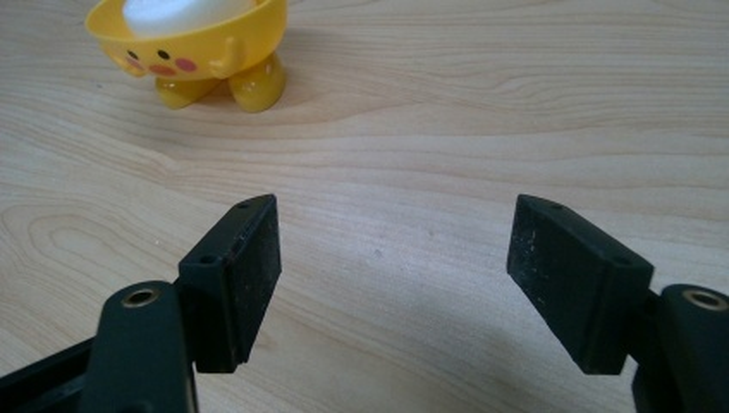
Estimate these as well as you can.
Is the yellow chick-shaped bowl near [193, 52] or is pixel [260, 98] the farther one from the camera?
Answer:
Pixel [260, 98] is further away.
Is pixel [83, 298] or is pixel [76, 224] the farther one from the camera?
Answer:
Pixel [76, 224] is further away.
Tell me the distance between the camera and pixel [232, 42].
Answer:
Looks like 17.8 cm.
Taking depth into account, what's the distance between the yellow chick-shaped bowl near [193, 52] and pixel [76, 224]?
Answer:
About 11.4 cm, straight-line.
depth from camera for pixel [167, 188]
Answer:
Its depth is about 20.1 cm.
Is pixel [406, 110] nearer than 10 cm to the camera or not?
Answer:
Nope
Tell me how far into the scene pixel [580, 76] sits, measured from the camera.
Answer:
That's 18.0 cm.
